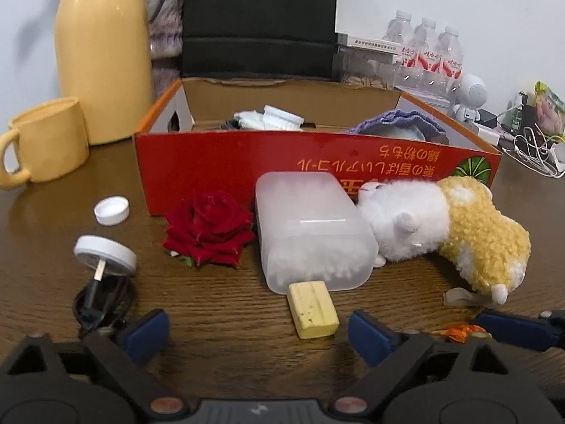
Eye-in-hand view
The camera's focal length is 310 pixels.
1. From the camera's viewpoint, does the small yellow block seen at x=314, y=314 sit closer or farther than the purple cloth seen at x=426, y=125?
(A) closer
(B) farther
(A)
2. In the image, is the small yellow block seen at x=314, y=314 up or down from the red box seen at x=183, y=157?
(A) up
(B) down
(B)
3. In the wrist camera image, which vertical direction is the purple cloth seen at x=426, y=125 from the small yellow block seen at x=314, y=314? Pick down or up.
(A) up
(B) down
(A)
